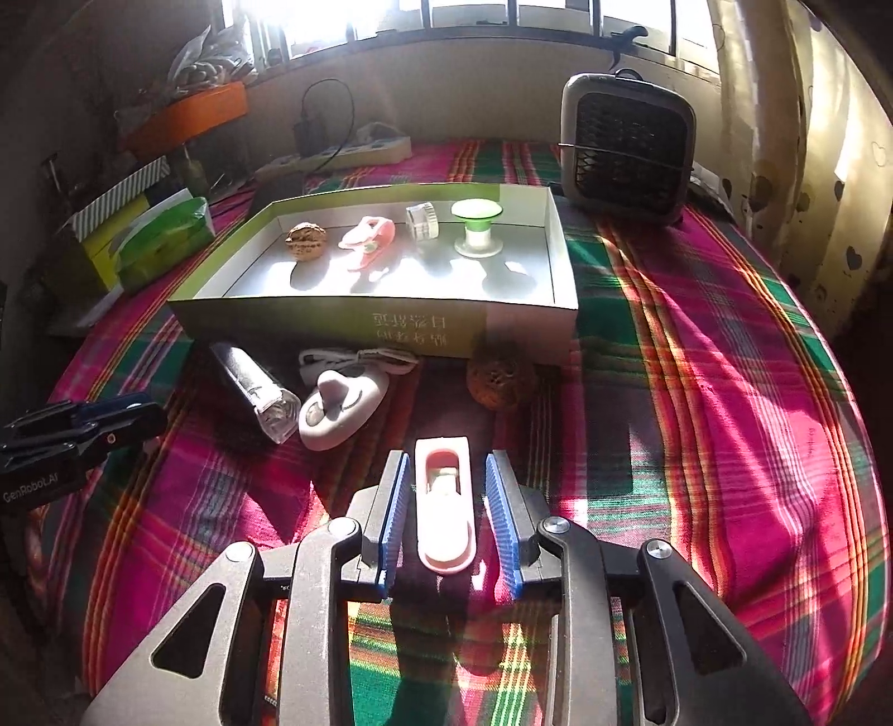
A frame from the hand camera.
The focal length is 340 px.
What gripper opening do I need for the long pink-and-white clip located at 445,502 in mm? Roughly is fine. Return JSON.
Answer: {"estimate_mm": 19}
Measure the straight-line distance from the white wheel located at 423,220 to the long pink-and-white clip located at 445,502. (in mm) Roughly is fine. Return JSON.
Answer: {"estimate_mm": 186}
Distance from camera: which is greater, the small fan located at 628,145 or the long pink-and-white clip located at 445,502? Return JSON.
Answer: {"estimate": "small fan"}
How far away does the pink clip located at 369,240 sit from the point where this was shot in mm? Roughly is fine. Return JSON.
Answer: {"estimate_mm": 215}
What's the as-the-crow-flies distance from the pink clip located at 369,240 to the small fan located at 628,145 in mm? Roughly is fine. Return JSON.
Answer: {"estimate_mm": 222}
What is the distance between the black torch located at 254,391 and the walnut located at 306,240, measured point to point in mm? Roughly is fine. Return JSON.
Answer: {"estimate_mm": 144}
